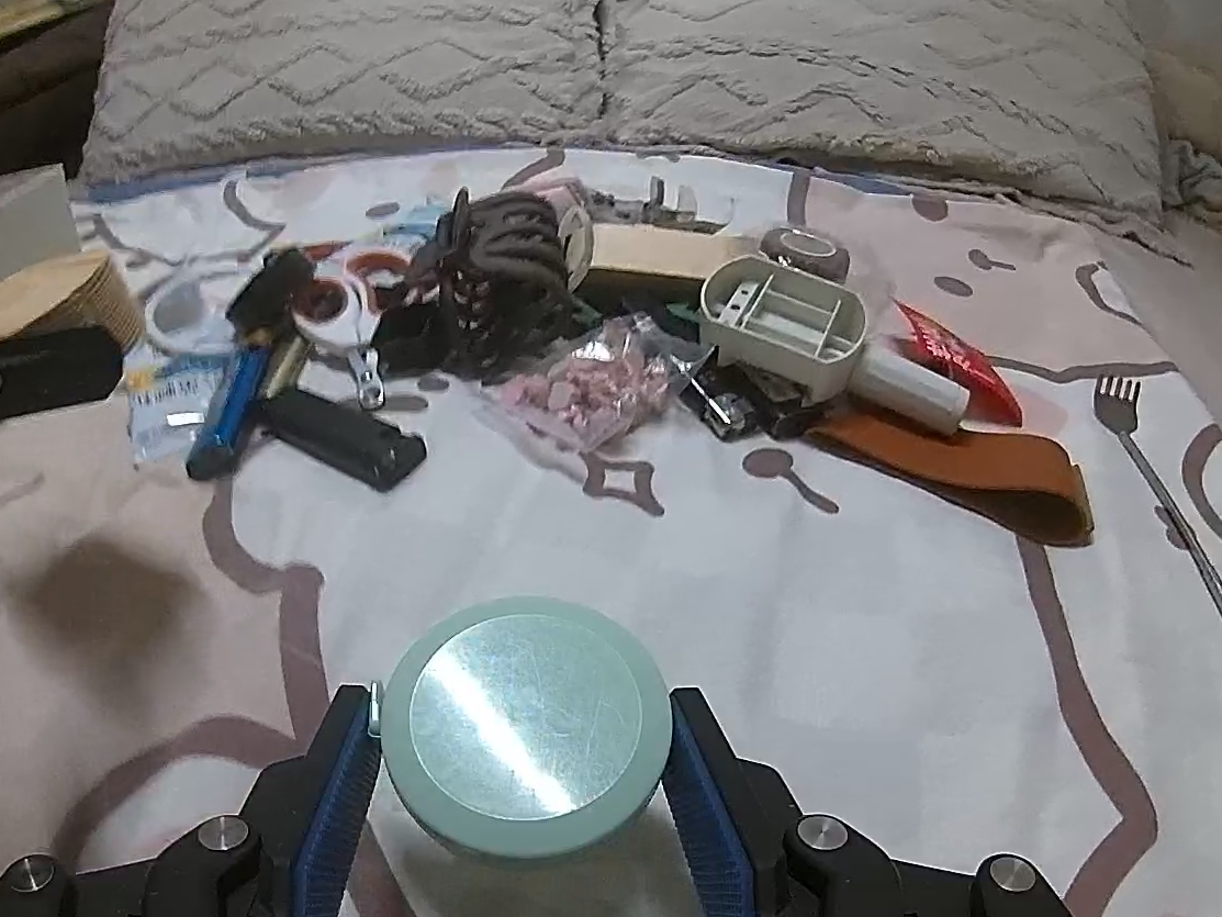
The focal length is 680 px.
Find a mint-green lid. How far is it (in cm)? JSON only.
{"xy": [524, 718], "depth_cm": 10.8}
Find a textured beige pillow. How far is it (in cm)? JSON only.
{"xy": [419, 30], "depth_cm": 56.1}
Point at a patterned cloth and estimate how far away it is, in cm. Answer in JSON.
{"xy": [78, 659], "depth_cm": 17.3}
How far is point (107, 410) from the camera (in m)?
0.287
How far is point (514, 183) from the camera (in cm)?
40.3
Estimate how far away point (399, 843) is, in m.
0.134
